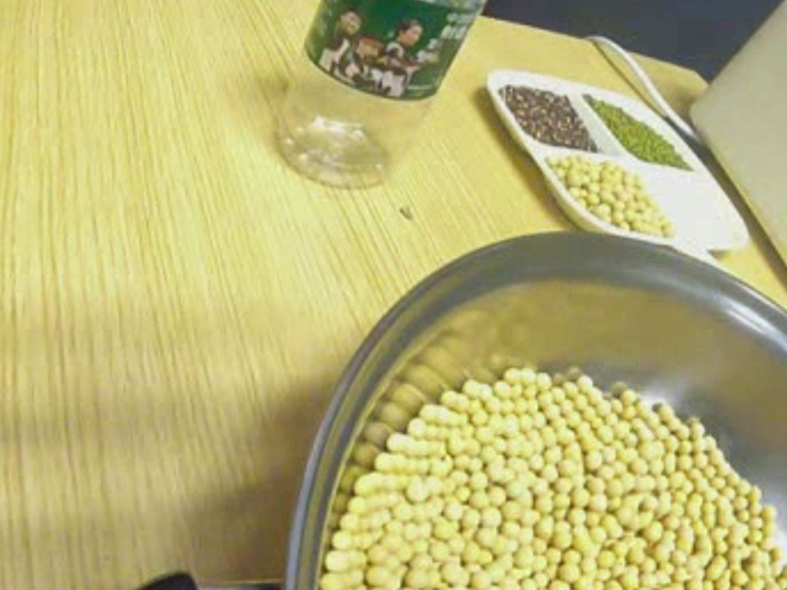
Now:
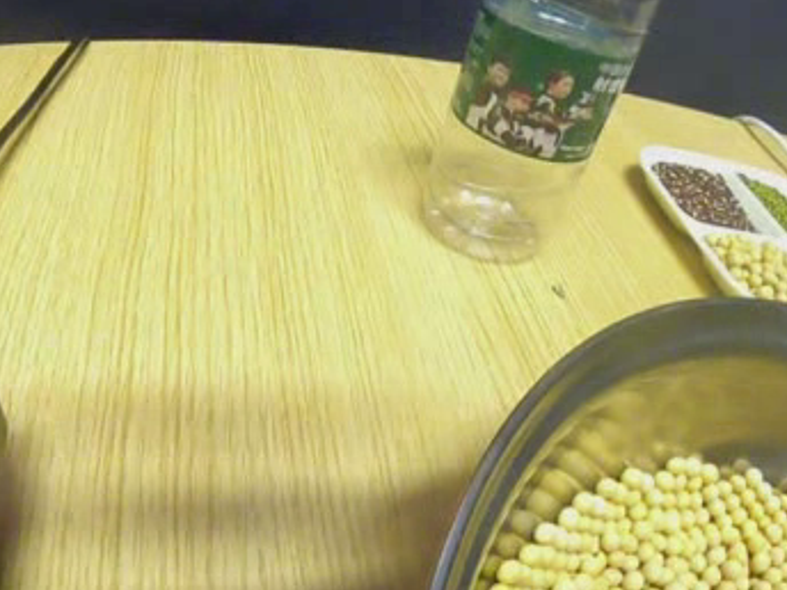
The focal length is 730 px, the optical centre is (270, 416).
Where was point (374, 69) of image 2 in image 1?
[232, 0]
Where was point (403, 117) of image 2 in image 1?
[260, 48]
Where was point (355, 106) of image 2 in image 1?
[213, 39]
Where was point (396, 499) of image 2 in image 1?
[263, 412]
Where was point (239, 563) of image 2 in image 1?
[128, 479]
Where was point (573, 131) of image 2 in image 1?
[420, 73]
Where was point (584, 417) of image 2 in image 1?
[432, 337]
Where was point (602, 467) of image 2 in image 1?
[446, 380]
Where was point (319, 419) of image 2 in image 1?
[188, 345]
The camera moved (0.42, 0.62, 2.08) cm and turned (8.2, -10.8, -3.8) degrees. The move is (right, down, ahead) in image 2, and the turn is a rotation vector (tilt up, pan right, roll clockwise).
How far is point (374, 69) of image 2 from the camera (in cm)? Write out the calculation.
In image 1: (232, 0)
Lens distortion: too large to triangulate
Depth ≈ 36.8 cm
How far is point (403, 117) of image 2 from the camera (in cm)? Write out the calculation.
In image 1: (260, 48)
Lens distortion: too large to triangulate
Depth ≈ 32.8 cm
